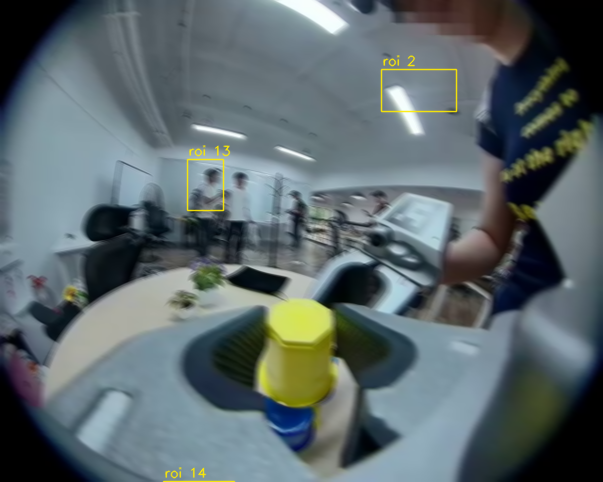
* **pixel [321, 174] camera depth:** 5.27 m
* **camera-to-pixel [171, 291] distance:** 0.41 m
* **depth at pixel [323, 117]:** 3.13 m
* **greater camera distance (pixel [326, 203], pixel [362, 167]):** pixel [326, 203]
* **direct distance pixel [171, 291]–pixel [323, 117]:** 4.52 m
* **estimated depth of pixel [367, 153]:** 3.59 m
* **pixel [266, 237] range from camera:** 4.70 m
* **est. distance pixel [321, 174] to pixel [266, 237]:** 3.23 m
